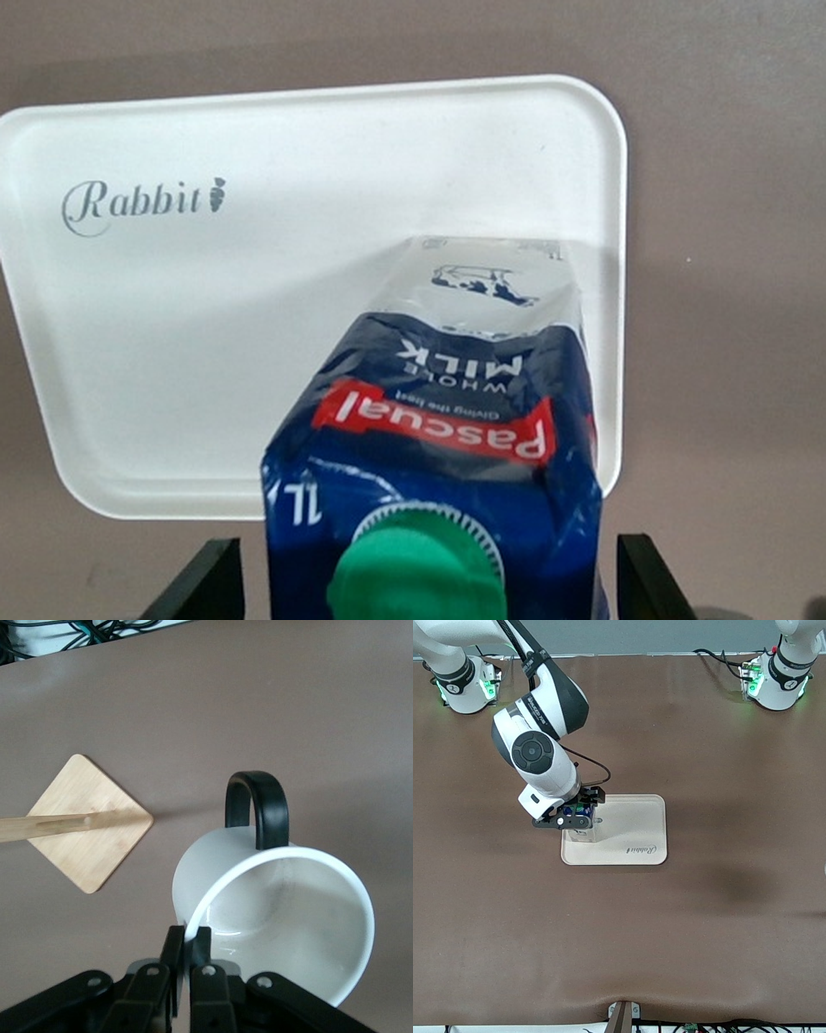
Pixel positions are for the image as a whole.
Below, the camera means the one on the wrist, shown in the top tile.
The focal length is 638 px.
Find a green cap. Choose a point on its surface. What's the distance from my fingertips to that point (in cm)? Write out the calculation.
Where the fingertips would meet: at (430, 546), depth ~ 16.4 cm
Green cap: at (421, 599), depth ~ 11.6 cm
Ahead = object depth - fingertip depth = 11.6 - 16.4 = -4.8 cm
Right of the fingertips ~ 0.2 cm
Down from the fingertips ~ -0.8 cm
Straight-line distance = sqrt(ahead**2 + right**2 + down**2) = sqrt((-4.8)**2 + 0.2**2 + (-0.8)**2) = 4.9 cm
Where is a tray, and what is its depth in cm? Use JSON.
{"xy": [273, 315], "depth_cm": 32.0}
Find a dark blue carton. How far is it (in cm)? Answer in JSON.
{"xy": [437, 445], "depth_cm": 13.7}
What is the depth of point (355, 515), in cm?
12.5
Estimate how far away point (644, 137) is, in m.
0.288
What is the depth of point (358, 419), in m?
0.140
